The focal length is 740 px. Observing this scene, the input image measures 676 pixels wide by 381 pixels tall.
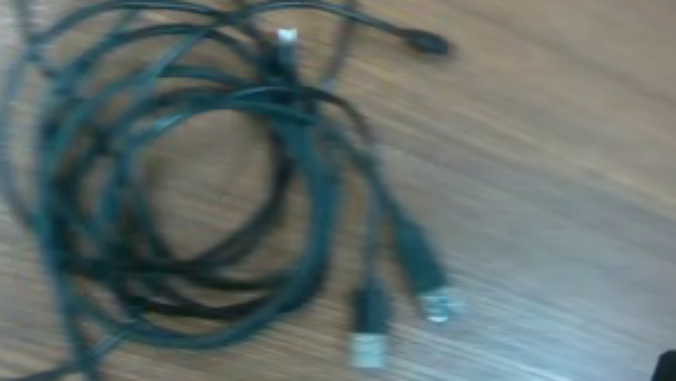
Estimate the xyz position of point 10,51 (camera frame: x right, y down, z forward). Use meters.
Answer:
(-0.113, -0.048, 0.246)

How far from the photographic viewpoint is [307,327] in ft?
0.914

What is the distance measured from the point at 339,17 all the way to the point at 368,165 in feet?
0.199

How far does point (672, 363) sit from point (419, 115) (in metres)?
0.213

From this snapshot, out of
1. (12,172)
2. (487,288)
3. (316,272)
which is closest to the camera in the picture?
(12,172)

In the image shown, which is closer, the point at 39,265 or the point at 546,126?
the point at 39,265

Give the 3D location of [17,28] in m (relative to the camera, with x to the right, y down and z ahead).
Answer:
(-0.111, -0.056, 0.247)

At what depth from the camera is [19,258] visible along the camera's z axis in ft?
0.798

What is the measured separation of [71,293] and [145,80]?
0.253 feet

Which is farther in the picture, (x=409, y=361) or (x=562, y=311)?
(x=562, y=311)

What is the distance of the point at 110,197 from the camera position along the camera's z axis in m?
0.255

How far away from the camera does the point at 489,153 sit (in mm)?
314

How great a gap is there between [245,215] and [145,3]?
8.6 centimetres

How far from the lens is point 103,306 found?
0.252m

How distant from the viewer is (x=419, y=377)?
0.294 m

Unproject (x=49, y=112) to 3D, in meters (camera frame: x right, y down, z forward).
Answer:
(-0.100, -0.027, 0.249)

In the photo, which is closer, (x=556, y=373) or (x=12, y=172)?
(x=12, y=172)

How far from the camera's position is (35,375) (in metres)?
0.243

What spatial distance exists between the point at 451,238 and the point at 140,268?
12.3 centimetres

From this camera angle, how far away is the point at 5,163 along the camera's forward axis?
0.243 m

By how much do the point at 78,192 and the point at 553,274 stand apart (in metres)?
0.196

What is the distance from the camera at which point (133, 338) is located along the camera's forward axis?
255 mm

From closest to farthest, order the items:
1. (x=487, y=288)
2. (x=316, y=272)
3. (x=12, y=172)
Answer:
(x=12, y=172)
(x=316, y=272)
(x=487, y=288)
